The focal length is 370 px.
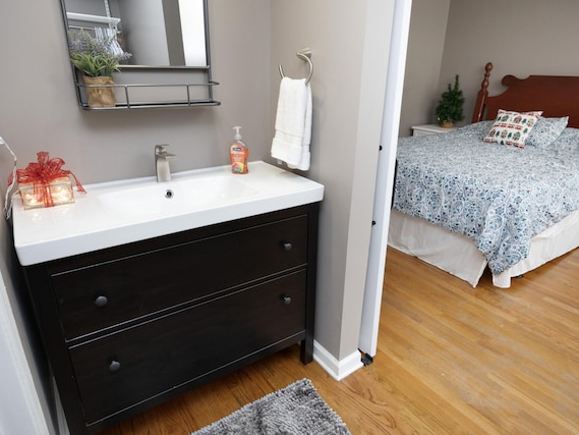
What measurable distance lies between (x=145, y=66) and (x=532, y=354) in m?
2.24

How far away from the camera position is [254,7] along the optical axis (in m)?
1.58

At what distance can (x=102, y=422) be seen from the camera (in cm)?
127

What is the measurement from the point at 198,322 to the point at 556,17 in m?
4.25

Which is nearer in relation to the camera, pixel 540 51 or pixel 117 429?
pixel 117 429

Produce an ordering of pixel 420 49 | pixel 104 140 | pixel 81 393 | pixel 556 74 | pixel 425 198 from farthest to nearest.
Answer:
pixel 420 49 > pixel 556 74 > pixel 425 198 > pixel 104 140 > pixel 81 393

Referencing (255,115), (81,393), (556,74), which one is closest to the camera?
(81,393)

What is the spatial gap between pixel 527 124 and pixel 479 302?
6.22ft

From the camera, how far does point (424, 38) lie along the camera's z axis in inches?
170

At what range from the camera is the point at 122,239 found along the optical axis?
108 centimetres

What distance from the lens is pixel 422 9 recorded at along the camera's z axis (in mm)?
4154

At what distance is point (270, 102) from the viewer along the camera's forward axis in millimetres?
1743

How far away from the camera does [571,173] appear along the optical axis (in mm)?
2534

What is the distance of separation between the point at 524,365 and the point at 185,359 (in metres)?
1.60

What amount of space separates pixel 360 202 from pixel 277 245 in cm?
37

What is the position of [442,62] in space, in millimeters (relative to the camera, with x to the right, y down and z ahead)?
(1874, -1898, 4569)

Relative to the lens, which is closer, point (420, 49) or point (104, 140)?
point (104, 140)

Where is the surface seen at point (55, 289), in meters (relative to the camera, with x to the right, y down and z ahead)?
(-0.66, 0.20, 1.04)

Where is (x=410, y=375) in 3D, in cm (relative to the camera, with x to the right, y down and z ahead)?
(57, 74, 174)

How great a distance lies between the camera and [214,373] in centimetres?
148

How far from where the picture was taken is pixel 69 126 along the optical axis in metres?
1.35

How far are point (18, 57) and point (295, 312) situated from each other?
137 cm

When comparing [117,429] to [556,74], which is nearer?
[117,429]
